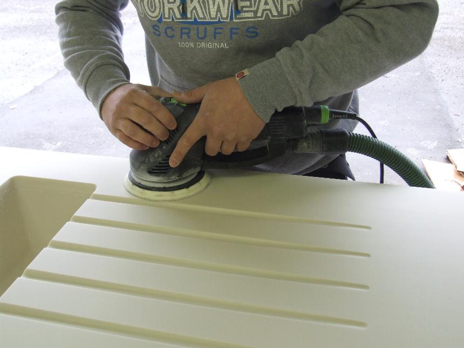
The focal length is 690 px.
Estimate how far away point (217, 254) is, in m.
1.082
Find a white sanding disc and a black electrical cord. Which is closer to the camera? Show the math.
White sanding disc: pixel (167, 193), depth ≈ 120.7 cm
Black electrical cord: pixel (373, 136), depth ≈ 134.2 cm
Comparison: 120.7 < 134.2
Closer to the camera: white sanding disc
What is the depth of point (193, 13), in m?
1.269
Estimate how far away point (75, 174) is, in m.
1.283
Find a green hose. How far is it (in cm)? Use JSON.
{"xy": [389, 158], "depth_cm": 125.1}
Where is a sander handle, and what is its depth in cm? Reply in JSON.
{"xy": [268, 141], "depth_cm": 122.2}
